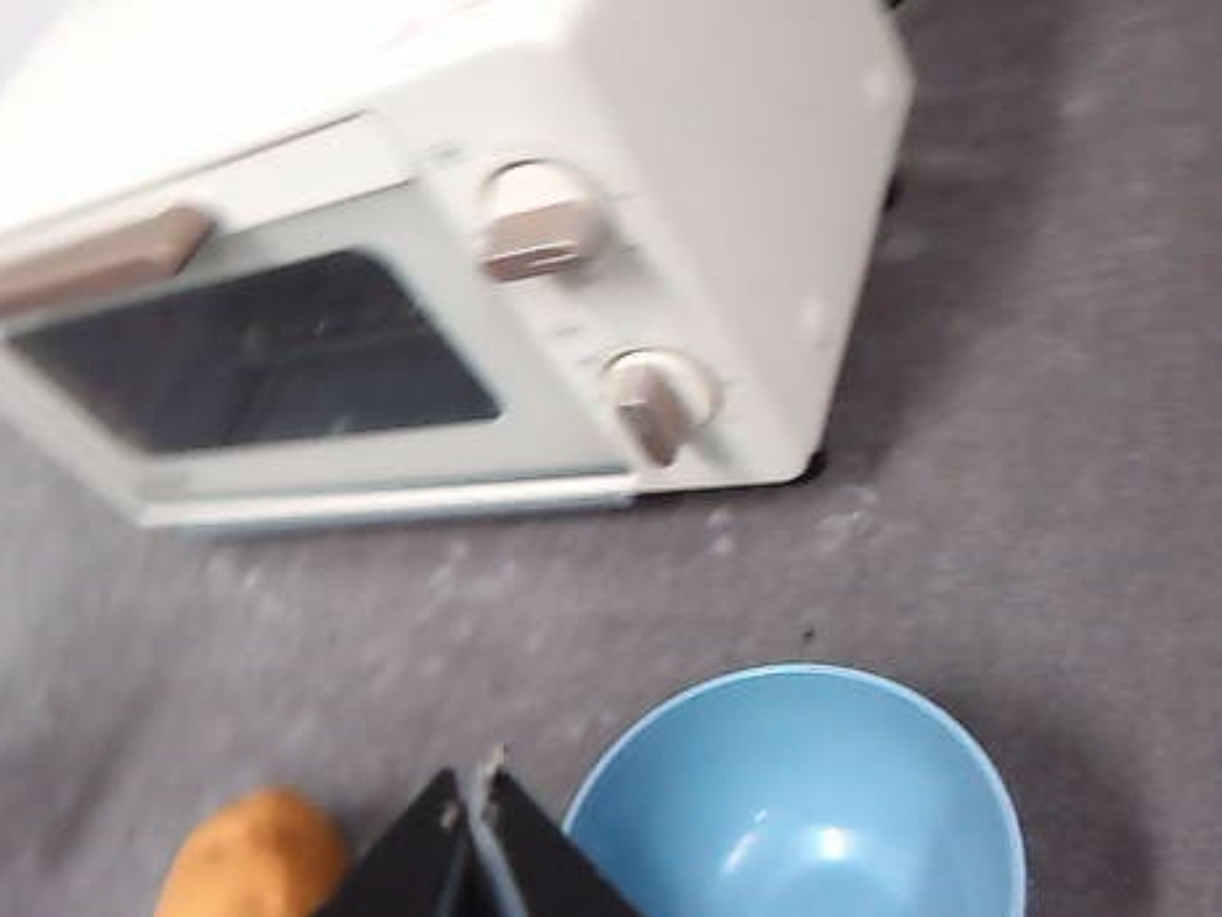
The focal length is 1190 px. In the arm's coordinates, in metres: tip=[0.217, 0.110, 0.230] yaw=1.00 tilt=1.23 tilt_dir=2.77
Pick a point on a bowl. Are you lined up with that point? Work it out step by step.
Bowl: at (801, 822)
Going straight down, the gripper lands: below the image
Offset right in the image ≈ -0.001 m
Offset up in the image ≈ 0.124 m
Image right, in the arm's axes = (cos(yaw), sin(yaw)) = (cos(1.00), sin(1.00)) = (0.540, 0.841)
Image up, in the arm's axes = (-sin(yaw), cos(yaw)) = (-0.841, 0.540)
Move = offset right × image right + offset up × image up = -0.001 × (0.540, 0.841) + 0.124 × (-0.841, 0.540) = (-0.105, 0.066) m
Goal = tip + move = (0.217, 0.110) + (-0.105, 0.066) = (0.112, 0.176) m
Length of the move = √((-0.105)² + 0.066²) = 0.124 m
Lined up (within 0.02 m)? 0.124 ≥ 0.02, so no
